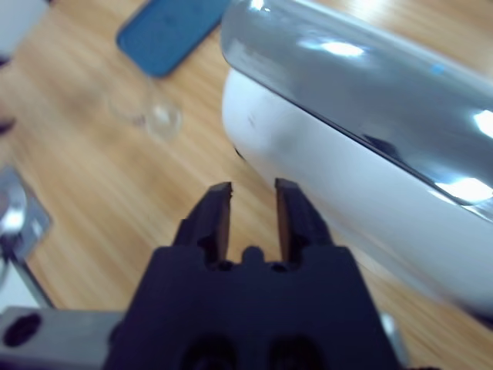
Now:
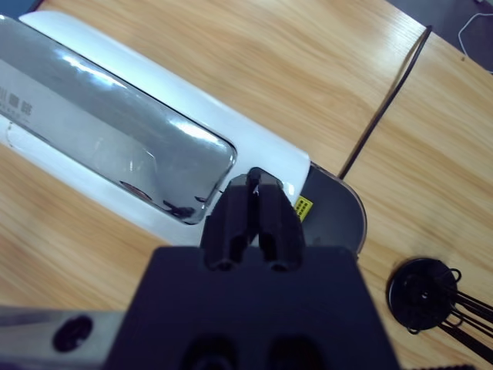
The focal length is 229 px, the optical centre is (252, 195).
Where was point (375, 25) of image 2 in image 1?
out of view
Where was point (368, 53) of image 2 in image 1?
out of view
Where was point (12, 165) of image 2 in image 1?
[157, 168]
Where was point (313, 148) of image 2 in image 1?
hidden
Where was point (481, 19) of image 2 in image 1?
out of view
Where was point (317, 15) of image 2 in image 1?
[472, 48]
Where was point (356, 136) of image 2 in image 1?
out of view
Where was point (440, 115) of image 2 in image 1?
out of view
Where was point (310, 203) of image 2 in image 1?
out of view
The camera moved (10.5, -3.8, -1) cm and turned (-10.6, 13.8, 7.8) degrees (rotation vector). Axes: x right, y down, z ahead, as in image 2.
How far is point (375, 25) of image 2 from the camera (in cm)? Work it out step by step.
Same point in image 1: out of view, so can't triangulate
Depth by eye ≈ 33.8 cm
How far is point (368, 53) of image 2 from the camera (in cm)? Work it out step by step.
Same point in image 1: out of view, so can't triangulate
Depth by eye ≈ 33.9 cm
